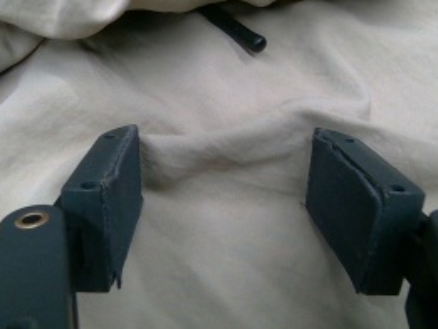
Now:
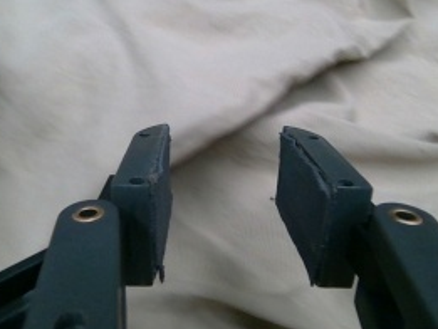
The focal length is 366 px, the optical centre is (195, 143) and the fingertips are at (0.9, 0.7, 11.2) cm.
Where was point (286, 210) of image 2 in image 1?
[321, 216]
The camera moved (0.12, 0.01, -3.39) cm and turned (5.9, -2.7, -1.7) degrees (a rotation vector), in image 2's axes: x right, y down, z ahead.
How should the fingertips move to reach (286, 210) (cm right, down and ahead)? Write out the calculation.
Same point in image 1: (321, 216)
Lens distortion: small
Without the rotation = (321, 216) rotated by (-5.9, 2.7, 1.7) degrees = (341, 262)
Parallax in x = 341 − 286 = 55 px
Pixels from centre = 341 − 195 = 146 px
Depth = (focal length × move right − pixels from centre × move ahead) / parallax = (366 × 0.12 − 146 × (-3.39)) / 55 = (43.92 − (-494.94)) / 55 = 538.86 / 55 = 9.8 cm
Right of the camera = (x − centre x) × depth / focal length = (286 − 195) × 9.8 / 366 = 2.4 cm
Down from the camera = (y − centre y) × depth / focal length = (210 − 143) × 9.8 / 366 = 1.8 cm
Offset = (right, down, depth) − fingertips = (2.4, 1.8, 9.8) − (0.9, 0.7, 11.2) = (1.5, 1.1, -1.4) cm
Between the fingers? yes
